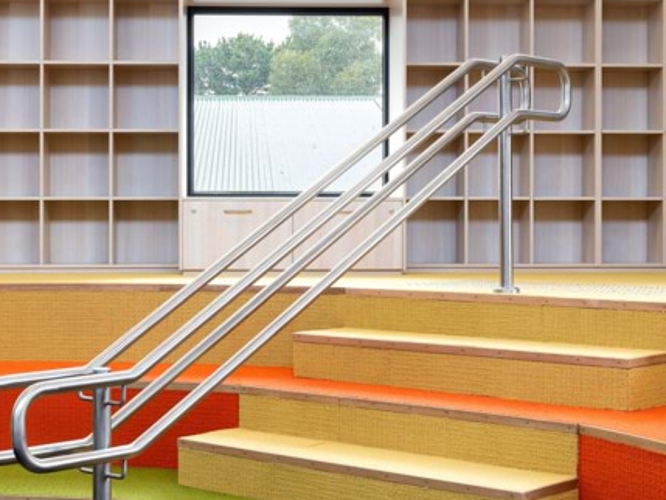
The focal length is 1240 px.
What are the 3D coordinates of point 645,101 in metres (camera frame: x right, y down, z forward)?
(1.84, -0.88, 7.35)

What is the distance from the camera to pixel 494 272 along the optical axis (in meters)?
6.84

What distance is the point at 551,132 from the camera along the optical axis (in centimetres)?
718

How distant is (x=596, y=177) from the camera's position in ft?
23.0

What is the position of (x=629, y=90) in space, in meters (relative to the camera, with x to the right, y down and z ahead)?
(1.75, -0.94, 7.35)

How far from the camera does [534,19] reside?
7.31 metres

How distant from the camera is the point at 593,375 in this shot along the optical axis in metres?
3.52

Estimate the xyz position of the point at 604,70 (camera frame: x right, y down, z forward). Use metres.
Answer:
(1.60, -1.06, 7.33)

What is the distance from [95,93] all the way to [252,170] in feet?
3.35

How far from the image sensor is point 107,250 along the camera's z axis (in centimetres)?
705

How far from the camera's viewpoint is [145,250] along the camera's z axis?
718cm

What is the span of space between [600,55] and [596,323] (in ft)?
11.4

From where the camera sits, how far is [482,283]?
18.0 ft

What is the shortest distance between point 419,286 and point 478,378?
106cm

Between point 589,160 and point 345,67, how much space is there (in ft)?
5.06

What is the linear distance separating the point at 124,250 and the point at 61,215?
42 centimetres

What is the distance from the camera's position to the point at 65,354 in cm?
491

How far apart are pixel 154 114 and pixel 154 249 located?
79 cm
